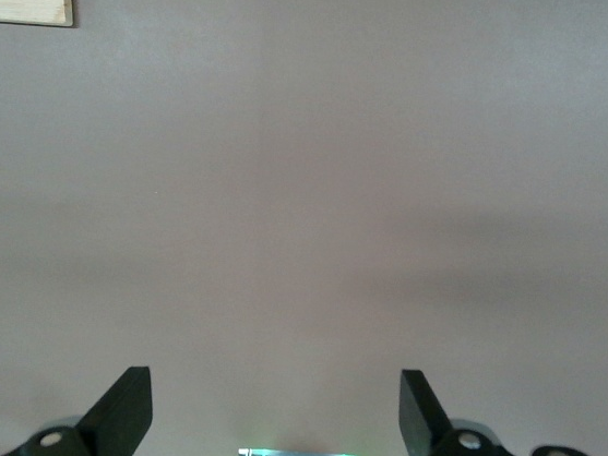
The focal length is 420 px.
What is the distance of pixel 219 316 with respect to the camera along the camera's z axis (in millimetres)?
619

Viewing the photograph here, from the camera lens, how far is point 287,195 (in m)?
0.57

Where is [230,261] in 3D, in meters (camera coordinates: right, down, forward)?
(-0.102, 0.047, 0.595)

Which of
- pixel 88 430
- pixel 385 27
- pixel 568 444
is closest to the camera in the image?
pixel 88 430

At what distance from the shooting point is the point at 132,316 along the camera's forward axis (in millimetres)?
624

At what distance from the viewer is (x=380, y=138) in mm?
542

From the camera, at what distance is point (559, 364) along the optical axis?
0.62 metres

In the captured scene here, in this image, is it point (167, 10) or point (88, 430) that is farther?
point (167, 10)

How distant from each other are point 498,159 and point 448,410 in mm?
388

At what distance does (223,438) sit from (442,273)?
1.420 ft

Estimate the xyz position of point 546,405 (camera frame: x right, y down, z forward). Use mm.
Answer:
(372, 272, 640)

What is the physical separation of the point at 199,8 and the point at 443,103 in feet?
1.06

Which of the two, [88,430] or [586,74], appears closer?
[88,430]

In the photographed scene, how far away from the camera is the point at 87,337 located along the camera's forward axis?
0.64 meters

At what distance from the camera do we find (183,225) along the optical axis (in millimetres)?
583

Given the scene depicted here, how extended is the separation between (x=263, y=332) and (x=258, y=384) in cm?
9.0

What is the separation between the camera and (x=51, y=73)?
53.5 centimetres

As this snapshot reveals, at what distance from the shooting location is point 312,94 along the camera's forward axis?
531mm

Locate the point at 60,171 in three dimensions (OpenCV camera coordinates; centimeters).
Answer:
(-32.8, -7.6, 56.9)

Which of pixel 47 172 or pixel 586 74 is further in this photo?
pixel 47 172

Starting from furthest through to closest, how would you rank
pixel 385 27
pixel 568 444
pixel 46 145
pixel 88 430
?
1. pixel 568 444
2. pixel 46 145
3. pixel 385 27
4. pixel 88 430

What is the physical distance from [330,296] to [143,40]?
1.359 ft

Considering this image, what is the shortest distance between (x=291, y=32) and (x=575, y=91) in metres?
0.36
